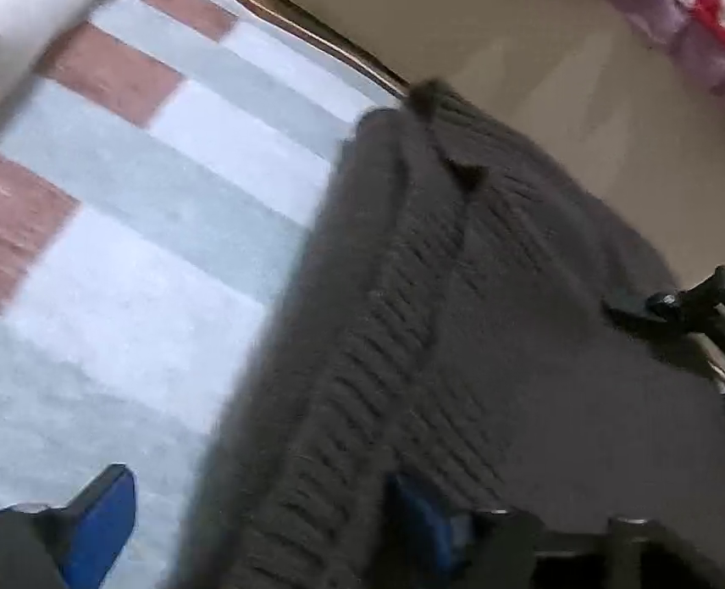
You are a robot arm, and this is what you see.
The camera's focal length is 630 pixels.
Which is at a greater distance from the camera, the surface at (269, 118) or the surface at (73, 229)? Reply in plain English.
It would be the surface at (269, 118).
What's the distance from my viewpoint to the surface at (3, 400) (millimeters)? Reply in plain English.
Maybe 154 millimetres.
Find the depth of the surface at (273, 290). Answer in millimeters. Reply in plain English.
Approximately 256 millimetres.
